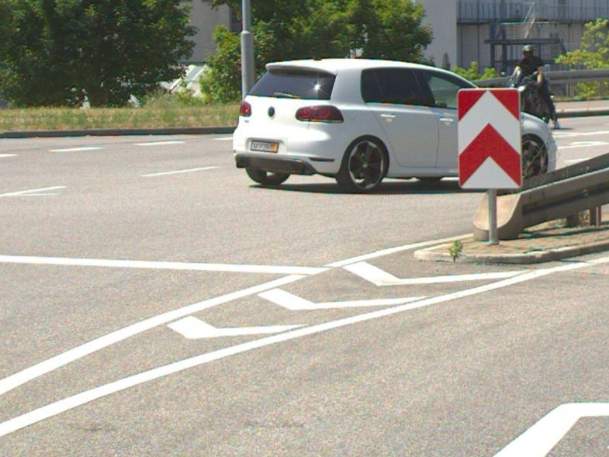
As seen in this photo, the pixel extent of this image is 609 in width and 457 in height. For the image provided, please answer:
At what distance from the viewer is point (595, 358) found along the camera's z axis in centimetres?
1397

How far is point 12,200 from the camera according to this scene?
25495 mm

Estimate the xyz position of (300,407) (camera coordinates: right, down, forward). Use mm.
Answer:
(-16, 787, 11772)

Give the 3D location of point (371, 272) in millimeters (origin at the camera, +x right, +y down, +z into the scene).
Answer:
(460, 304, 18452)

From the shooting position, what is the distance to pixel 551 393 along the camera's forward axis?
12471mm

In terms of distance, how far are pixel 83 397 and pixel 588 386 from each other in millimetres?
2573

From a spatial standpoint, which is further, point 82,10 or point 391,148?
point 82,10

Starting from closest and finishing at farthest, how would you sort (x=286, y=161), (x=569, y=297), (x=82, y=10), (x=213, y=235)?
(x=569, y=297) → (x=213, y=235) → (x=286, y=161) → (x=82, y=10)

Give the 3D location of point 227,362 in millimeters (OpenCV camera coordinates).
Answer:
(-385, 669, 13372)

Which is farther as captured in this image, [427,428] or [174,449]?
[427,428]

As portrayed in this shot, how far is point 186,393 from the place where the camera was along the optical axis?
1204 cm

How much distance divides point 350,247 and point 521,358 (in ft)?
22.1

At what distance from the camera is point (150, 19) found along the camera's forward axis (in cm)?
7854

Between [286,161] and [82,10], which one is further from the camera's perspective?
[82,10]

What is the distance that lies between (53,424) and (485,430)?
1.81 meters

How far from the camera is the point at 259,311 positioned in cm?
1583

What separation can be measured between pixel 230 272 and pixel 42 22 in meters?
47.3

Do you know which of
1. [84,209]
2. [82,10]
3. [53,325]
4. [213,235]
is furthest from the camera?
[82,10]

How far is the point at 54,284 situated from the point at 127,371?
440 cm

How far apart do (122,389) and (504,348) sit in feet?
9.64

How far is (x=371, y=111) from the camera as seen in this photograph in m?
29.1

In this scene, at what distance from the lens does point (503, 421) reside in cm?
1149

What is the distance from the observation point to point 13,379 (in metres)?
12.4
